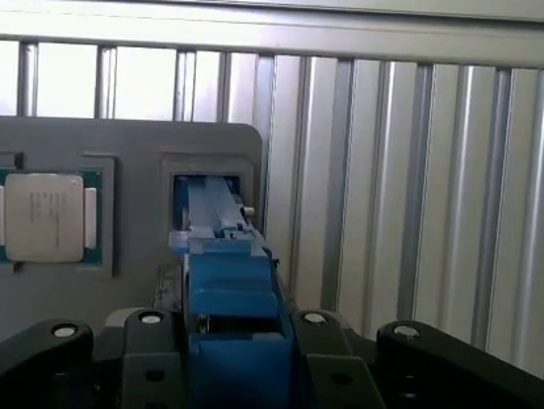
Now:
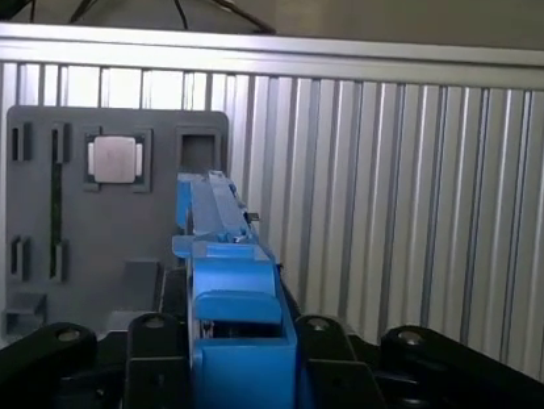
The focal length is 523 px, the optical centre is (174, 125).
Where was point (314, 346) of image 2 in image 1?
on the gripper
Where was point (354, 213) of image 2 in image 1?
[484, 308]
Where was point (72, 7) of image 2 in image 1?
out of view
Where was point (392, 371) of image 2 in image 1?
on the gripper
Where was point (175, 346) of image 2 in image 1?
on the gripper
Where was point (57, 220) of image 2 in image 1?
out of view
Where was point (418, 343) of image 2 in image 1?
on the gripper
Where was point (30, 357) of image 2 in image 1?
on the gripper
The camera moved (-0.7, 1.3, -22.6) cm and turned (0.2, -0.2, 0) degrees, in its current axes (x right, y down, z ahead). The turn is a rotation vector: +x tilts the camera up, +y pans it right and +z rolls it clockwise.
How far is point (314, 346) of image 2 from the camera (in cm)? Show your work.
In image 1: it moves with the camera, so can't triangulate
Estimated depth ≈ 10.5 cm
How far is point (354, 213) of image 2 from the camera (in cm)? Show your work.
In image 1: (484, 308)
Lens distortion: small
Corrected for the turn = (484, 308) rotated by (-0.2, 0.2, 0) degrees = (487, 310)
Disparity in x = 487 − 354 = 133 px
Pixels from centre = 487 − 174 = 313 px
Depth = (focal length × move right − pixels from centre × move ahead) / disparity = (523 × (-0.7) − 313 × (-22.6)) / 133 = (-366.1 − (-7073.8)) / 133 = 6707.7 / 133 = 50.4 cm
